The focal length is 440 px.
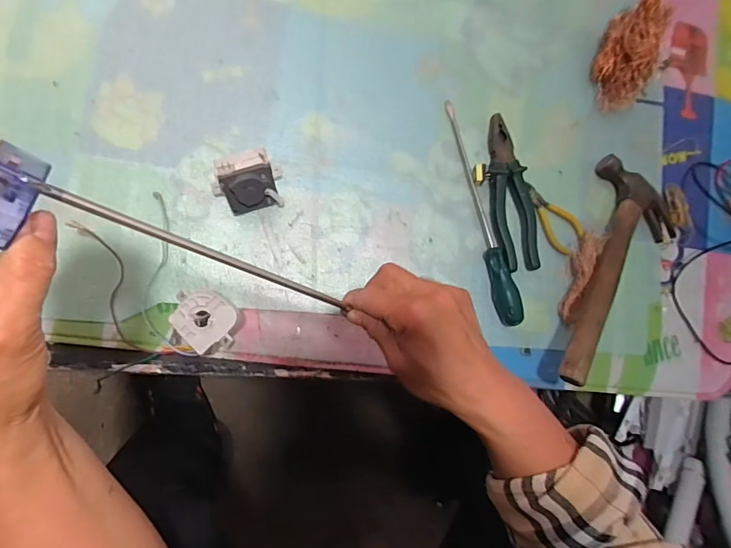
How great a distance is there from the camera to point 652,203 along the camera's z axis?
1.749ft

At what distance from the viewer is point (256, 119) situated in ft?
1.73

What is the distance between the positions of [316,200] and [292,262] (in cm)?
7.9

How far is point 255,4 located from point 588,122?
43.6 centimetres

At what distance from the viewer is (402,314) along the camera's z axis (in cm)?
30.9

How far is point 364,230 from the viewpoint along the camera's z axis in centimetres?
52.6

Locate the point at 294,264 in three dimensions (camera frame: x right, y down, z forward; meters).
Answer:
(-0.082, -0.011, 0.515)

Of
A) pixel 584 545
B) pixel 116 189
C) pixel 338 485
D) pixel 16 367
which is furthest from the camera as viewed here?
pixel 338 485

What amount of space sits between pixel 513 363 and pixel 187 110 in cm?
49.6

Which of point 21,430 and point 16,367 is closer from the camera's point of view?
point 16,367

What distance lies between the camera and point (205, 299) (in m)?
0.47

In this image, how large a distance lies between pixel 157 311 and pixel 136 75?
270mm

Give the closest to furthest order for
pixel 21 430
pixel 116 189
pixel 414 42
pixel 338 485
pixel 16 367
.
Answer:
pixel 16 367 < pixel 21 430 < pixel 116 189 < pixel 414 42 < pixel 338 485

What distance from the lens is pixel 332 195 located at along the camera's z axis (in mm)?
527

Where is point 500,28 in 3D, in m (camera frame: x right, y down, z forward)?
(0.171, -0.310, 0.561)

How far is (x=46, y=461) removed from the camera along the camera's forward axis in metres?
0.24

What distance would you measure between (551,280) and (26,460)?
20.72 inches

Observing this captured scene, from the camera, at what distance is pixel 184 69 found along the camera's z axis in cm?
51.3

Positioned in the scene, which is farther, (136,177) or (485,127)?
(485,127)

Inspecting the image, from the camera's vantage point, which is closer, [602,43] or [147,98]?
[147,98]

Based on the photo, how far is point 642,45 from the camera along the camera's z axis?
52.5 centimetres

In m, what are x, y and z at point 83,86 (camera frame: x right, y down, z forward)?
(-0.317, -0.210, 0.499)

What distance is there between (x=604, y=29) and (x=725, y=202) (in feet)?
0.90
